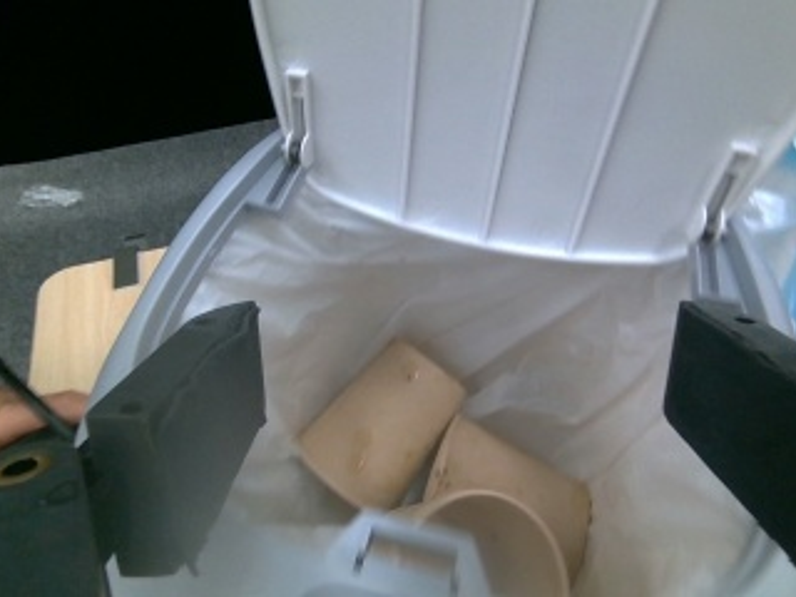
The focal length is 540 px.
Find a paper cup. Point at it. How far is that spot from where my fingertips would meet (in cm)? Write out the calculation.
Where the fingertips would meet: at (459, 339), depth ≈ 11.2 cm
Paper cup: at (369, 441), depth ≈ 28.0 cm
Forward = object depth − fingertip depth = 28.0 − 11.2 = 16.8 cm
Right of the fingertips ≈ -3.3 cm
Down from the fingertips ≈ 6.5 cm
Straight-line distance = √(forward² + right² + down²) = √(16.8² + (-3.3)² + 6.5²) = 18.3 cm
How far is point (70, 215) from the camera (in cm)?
141.3
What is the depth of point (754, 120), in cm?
15.9
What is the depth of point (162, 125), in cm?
141.8
